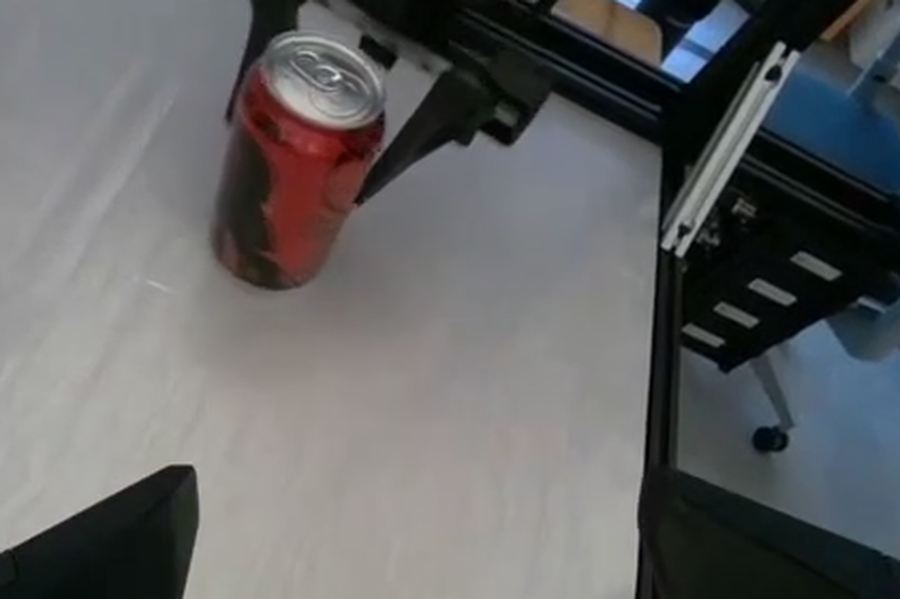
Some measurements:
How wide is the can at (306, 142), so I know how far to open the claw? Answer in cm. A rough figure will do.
6 cm.
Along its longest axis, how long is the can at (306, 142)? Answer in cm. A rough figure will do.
12 cm.
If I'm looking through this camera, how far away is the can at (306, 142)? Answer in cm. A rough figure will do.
30 cm.
